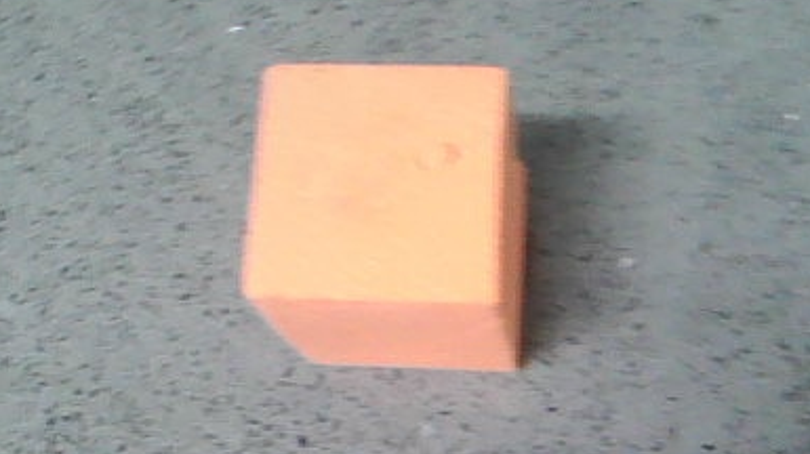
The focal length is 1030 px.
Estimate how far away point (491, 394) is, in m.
0.295
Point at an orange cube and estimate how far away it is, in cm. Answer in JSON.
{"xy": [388, 179], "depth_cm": 24.6}
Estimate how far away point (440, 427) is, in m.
0.294
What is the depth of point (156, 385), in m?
0.304
